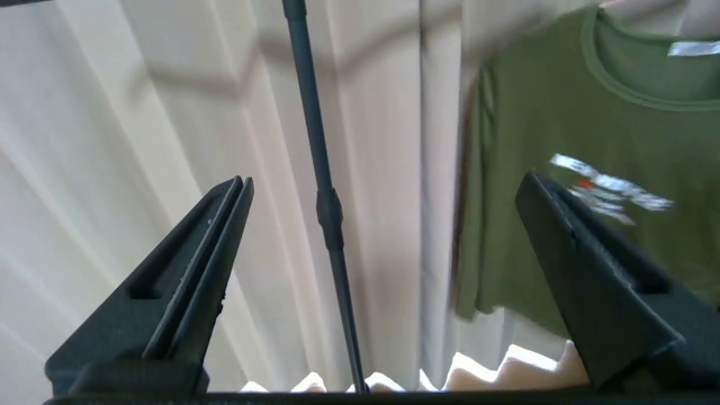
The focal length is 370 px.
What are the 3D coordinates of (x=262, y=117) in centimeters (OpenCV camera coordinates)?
(-15.5, -14.3, 60.9)

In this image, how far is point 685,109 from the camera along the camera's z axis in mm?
394

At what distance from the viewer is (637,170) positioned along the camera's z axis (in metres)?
0.454

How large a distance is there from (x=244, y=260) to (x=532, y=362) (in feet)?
2.947

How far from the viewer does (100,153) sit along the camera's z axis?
61.5cm

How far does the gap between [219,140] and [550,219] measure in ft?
1.881

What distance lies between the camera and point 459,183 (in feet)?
2.231

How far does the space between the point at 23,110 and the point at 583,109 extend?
794 mm

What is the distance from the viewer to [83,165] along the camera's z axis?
2.025 ft

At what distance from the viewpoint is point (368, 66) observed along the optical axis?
1.873 feet

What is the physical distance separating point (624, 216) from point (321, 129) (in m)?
0.418

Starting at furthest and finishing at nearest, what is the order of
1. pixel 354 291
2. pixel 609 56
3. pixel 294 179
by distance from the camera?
pixel 354 291, pixel 294 179, pixel 609 56

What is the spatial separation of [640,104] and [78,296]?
105.9 cm

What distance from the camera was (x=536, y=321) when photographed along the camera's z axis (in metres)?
0.717

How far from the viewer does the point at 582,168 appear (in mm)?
513

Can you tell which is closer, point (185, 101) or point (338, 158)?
point (185, 101)

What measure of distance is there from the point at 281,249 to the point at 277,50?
1.392 feet

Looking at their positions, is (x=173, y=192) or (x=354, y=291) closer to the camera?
(x=173, y=192)

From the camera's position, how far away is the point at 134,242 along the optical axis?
732 mm

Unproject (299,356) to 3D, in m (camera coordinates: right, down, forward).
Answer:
(-0.163, 0.437, 1.061)

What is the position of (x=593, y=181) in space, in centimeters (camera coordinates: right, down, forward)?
(32.7, -3.1, 50.7)

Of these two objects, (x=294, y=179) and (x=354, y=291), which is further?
(x=354, y=291)

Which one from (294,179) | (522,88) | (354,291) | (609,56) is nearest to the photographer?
(609,56)
